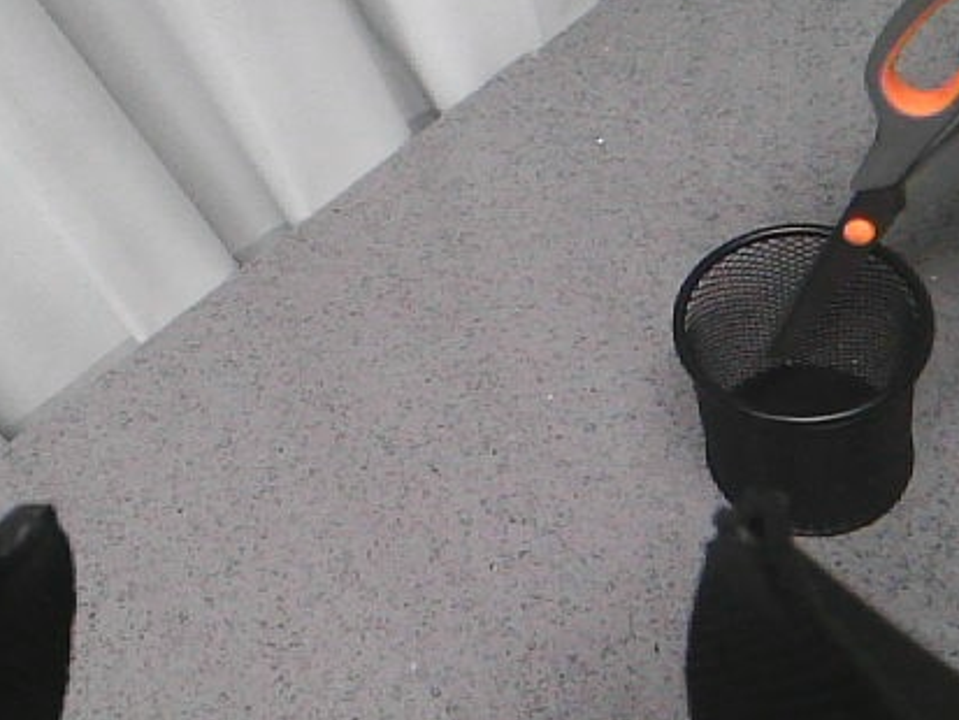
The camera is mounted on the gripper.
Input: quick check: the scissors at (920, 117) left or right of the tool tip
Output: Right.
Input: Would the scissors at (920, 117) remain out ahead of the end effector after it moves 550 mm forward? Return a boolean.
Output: False
